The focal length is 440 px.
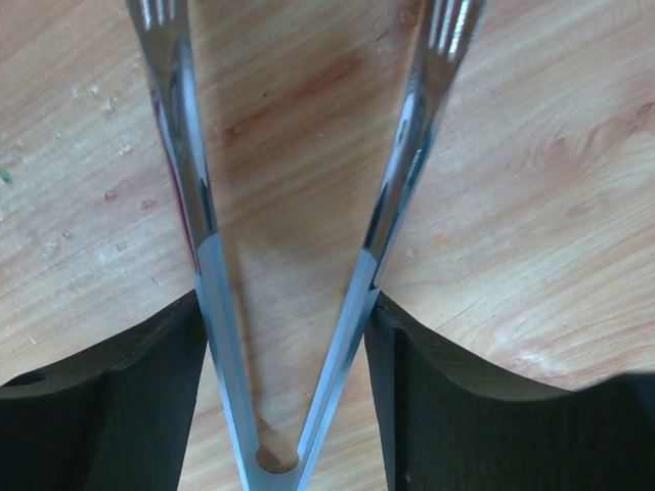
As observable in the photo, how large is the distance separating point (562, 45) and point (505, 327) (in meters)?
0.092

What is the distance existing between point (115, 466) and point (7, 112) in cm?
10.2

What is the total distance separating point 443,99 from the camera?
12.0cm

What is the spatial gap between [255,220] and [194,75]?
0.045 meters

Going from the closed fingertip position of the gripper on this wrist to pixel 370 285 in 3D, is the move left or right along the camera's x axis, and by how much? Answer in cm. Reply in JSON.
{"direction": "right", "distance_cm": 2.9}

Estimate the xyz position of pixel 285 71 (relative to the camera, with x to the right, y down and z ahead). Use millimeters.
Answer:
(-11, -46, 114)

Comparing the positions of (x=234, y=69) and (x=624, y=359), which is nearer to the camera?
(x=234, y=69)

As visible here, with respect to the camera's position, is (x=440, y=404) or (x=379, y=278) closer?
(x=440, y=404)

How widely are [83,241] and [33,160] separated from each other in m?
0.029

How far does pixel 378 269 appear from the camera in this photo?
0.474 ft

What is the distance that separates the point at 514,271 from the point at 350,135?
7.2 cm

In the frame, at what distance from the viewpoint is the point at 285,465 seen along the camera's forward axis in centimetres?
19.6

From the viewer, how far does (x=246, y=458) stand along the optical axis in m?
0.182

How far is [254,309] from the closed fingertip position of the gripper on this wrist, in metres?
0.013

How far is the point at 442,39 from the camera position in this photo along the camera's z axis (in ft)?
0.368

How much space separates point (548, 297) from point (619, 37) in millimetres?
80

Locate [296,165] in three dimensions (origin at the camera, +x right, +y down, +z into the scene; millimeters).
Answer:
(-9, -23, 127)

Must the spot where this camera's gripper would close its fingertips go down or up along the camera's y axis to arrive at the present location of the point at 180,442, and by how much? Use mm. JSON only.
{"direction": "down", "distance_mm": 34}

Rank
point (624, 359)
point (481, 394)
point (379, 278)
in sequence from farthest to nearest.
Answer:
point (624, 359)
point (379, 278)
point (481, 394)

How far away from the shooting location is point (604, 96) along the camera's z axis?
121mm

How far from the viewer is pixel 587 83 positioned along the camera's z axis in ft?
0.390

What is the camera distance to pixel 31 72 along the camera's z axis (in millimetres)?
112

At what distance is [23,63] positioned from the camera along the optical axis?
11.1 cm

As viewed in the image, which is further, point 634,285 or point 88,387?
point 634,285

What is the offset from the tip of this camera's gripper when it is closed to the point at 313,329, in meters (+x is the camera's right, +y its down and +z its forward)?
(0.009, 0.011, 0.009)

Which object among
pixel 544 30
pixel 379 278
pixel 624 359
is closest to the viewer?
pixel 544 30

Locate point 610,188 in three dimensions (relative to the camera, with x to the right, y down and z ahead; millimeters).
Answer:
(84, -17, 134)
